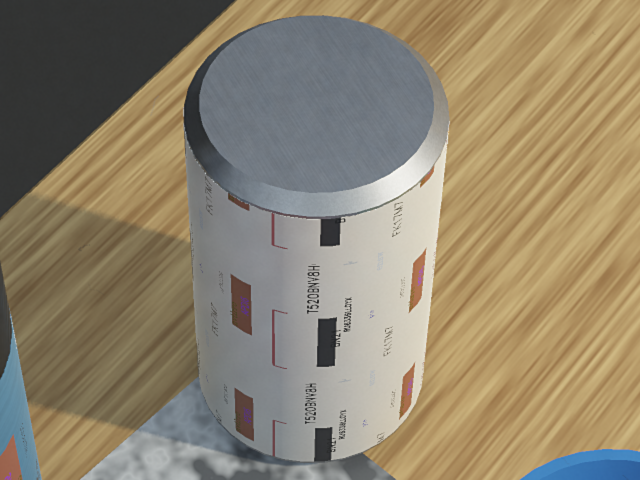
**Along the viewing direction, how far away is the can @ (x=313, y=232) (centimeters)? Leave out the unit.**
47.7

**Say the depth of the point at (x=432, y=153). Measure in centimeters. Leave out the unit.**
48.3

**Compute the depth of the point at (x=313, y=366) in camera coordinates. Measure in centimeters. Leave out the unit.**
52.3

